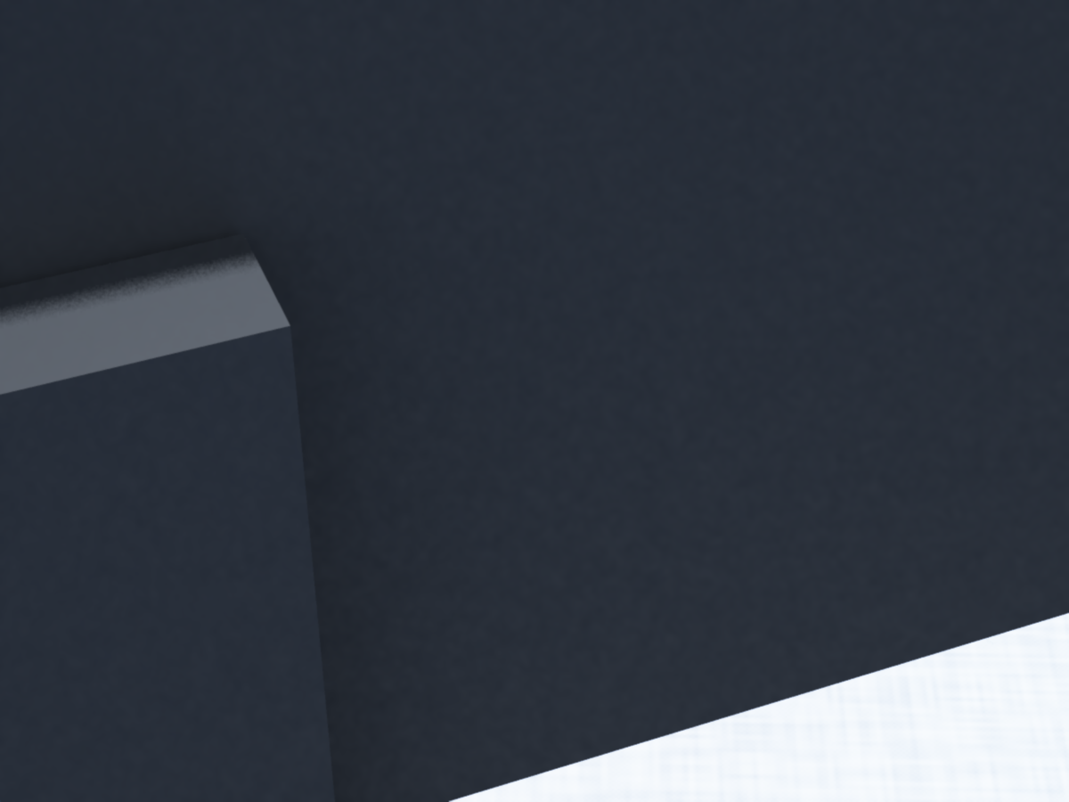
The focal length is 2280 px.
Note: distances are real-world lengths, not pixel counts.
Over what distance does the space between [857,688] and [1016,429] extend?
223 mm

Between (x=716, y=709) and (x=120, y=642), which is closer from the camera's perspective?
(x=120, y=642)

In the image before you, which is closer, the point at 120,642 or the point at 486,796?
the point at 120,642

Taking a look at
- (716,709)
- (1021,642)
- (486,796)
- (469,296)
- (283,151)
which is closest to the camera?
(283,151)

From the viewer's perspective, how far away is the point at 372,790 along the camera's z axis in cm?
44.2

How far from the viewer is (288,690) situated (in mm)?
377

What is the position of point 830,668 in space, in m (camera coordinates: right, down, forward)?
(0.061, 0.055, 0.472)

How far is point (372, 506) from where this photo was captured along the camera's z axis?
0.40 m

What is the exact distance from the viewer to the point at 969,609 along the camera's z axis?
18.81 inches

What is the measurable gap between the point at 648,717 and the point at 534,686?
0.03 meters

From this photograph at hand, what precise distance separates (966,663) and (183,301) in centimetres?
38.4

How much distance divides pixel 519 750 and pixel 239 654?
0.10 metres

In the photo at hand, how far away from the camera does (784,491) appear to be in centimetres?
43.4

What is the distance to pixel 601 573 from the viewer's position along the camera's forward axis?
429 mm

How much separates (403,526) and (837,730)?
275 mm

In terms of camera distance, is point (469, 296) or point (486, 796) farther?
point (486, 796)

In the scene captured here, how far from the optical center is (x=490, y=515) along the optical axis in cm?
40.8

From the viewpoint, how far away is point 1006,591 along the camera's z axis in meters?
0.48

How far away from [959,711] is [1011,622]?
170mm

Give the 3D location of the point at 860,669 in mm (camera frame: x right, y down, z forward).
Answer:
(68, 56, 476)

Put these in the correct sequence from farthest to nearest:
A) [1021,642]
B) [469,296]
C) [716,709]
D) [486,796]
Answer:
[1021,642], [486,796], [716,709], [469,296]

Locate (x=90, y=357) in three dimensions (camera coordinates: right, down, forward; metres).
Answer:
(-0.064, -0.006, 0.326)

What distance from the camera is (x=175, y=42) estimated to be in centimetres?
32.7
